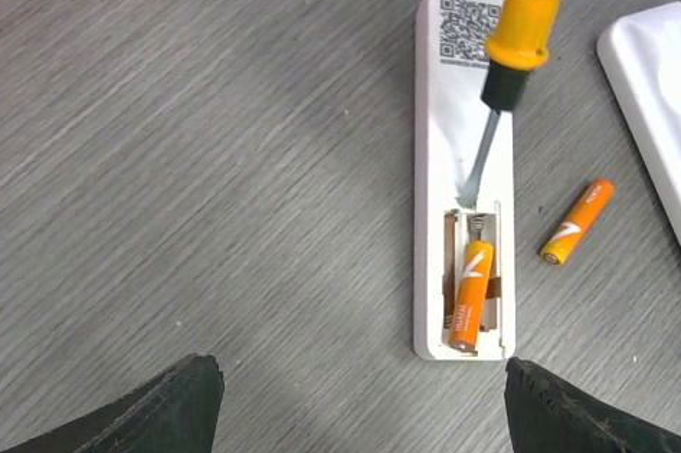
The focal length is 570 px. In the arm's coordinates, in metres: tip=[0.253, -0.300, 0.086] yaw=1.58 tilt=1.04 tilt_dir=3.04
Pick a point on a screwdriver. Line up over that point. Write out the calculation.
Screwdriver: pixel (529, 20)
Where the gripper would land: (331, 378)
Gap right in the picture ≈ 0.042 m
Gap up in the picture ≈ 0.095 m
Picture right, in the arm's axes = (cos(yaw), sin(yaw)) = (cos(1.58), sin(1.58)) = (-0.009, 1.000)
Picture up, in the arm's axes = (-sin(yaw), cos(yaw)) = (-1.000, -0.009)
Move = gap right × picture right + gap up × picture up = 0.042 × (-0.009, 1.000) + 0.095 × (-1.000, -0.009) = (-0.095, 0.041) m
Goal = tip + move = (0.253, -0.300) + (-0.095, 0.041) = (0.158, -0.259) m
Distance to move = √((-0.095)² + 0.041²) = 0.103 m
Lined up before moving (within 0.02 m)? 0.103 ≥ 0.02, so no
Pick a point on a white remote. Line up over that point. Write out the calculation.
White remote: pixel (444, 128)
Where the gripper would land: (331, 378)
Gap right in the picture ≈ 0.039 m
Gap up in the picture ≈ 0.094 m
Picture right, in the arm's axes = (cos(yaw), sin(yaw)) = (cos(1.58), sin(1.58)) = (-0.009, 1.000)
Picture up, in the arm's axes = (-sin(yaw), cos(yaw)) = (-1.000, -0.009)
Move = gap right × picture right + gap up × picture up = 0.039 × (-0.009, 1.000) + 0.094 × (-1.000, -0.009) = (-0.094, 0.038) m
Goal = tip + move = (0.253, -0.300) + (-0.094, 0.038) = (0.159, -0.262) m
Distance to move = √((-0.094)² + 0.038²) = 0.101 m
Lined up before moving (within 0.02 m)? 0.101 ≥ 0.02, so no
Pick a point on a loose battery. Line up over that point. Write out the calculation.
Loose battery: pixel (578, 222)
Where the gripper would land: (331, 378)
Gap right in the picture ≈ 0.102 m
Gap up in the picture ≈ 0.064 m
Picture right, in the arm's axes = (cos(yaw), sin(yaw)) = (cos(1.58), sin(1.58)) = (-0.009, 1.000)
Picture up, in the arm's axes = (-sin(yaw), cos(yaw)) = (-1.000, -0.009)
Move = gap right × picture right + gap up × picture up = 0.102 × (-0.009, 1.000) + 0.064 × (-1.000, -0.009) = (-0.065, 0.101) m
Goal = tip + move = (0.253, -0.300) + (-0.065, 0.101) = (0.188, -0.199) m
Distance to move = √((-0.065)² + 0.101²) = 0.120 m
Lined up before moving (within 0.02 m)? 0.120 ≥ 0.02, so no
